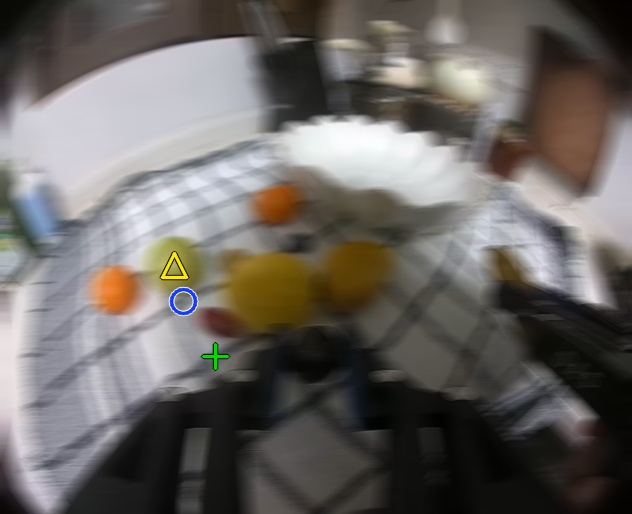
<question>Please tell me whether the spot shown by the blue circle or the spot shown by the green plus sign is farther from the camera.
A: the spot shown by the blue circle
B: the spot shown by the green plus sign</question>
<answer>A</answer>
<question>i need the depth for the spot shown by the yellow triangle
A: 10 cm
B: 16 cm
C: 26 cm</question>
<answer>B</answer>
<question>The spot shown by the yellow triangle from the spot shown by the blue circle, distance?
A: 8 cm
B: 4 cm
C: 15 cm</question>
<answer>B</answer>
